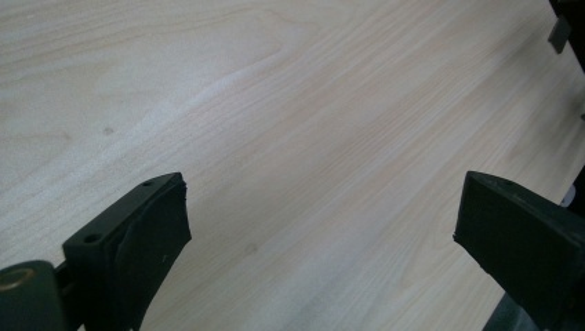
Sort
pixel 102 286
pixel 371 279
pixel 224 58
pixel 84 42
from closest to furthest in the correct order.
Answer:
pixel 102 286 → pixel 84 42 → pixel 224 58 → pixel 371 279

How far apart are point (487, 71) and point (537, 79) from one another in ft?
0.24

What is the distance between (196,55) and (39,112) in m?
0.07

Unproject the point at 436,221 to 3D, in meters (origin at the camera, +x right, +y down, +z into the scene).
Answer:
(0.098, 0.038, 0.203)

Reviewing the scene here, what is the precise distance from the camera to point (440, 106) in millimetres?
218

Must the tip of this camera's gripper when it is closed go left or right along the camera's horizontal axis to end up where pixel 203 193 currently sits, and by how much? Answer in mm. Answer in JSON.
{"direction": "left", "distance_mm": 52}

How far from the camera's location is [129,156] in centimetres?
13.1

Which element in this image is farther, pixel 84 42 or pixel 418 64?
pixel 418 64

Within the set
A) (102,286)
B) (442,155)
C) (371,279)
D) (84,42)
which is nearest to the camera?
(102,286)

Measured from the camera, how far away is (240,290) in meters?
0.14

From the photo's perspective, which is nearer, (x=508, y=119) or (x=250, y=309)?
(x=250, y=309)

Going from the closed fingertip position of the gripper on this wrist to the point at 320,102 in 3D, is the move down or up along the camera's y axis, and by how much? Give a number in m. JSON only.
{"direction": "up", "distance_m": 0.044}

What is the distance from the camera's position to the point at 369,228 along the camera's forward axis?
179 millimetres

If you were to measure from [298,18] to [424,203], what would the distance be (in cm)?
14.3

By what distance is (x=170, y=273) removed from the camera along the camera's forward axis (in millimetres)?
132

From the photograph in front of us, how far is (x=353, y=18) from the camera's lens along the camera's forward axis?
7.65 inches

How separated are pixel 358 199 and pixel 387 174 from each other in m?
0.03

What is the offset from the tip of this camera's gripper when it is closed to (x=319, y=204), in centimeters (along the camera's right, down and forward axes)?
(0.5, 1.4, 5.4)

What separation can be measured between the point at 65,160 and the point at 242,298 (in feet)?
0.32

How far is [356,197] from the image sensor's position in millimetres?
178

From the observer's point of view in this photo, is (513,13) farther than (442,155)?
Yes

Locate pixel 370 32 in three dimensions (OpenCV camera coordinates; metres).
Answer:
(0.052, -0.089, 0.199)

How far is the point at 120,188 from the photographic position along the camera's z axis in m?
0.13

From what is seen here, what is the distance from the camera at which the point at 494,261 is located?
0.08 meters

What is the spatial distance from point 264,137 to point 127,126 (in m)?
0.06

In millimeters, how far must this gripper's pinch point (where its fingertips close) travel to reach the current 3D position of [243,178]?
51

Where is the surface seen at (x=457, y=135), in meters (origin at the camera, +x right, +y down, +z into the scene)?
(0.123, -0.022, 0.222)
